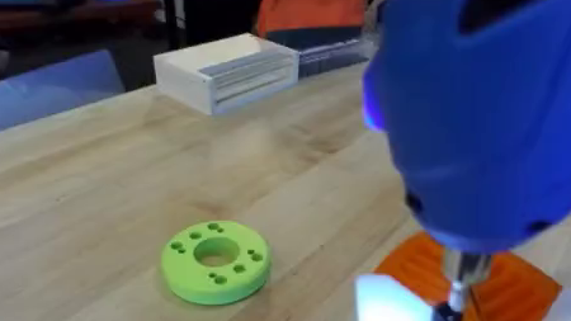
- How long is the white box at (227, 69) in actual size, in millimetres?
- 214 millimetres.
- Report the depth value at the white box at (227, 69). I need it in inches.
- 25.2 inches.
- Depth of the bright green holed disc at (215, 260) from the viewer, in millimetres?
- 402 millimetres.
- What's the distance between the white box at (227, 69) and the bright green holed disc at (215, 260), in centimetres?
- 34.7 centimetres.
